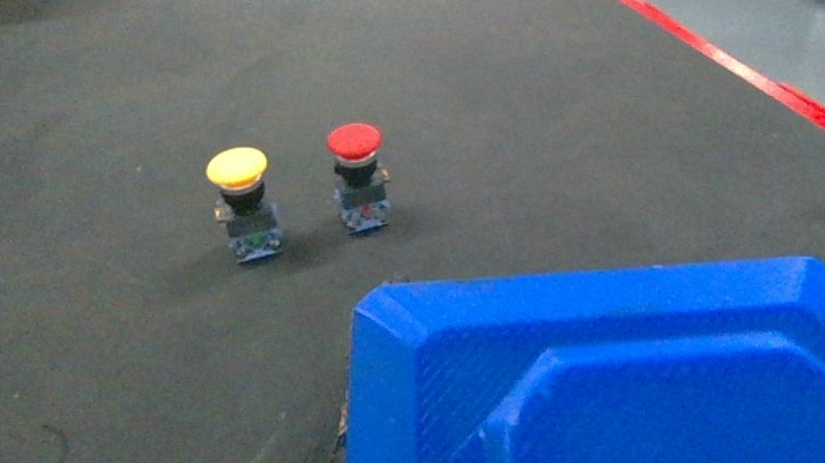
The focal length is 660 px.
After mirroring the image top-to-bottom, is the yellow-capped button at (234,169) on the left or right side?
left
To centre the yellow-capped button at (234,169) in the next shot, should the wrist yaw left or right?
left
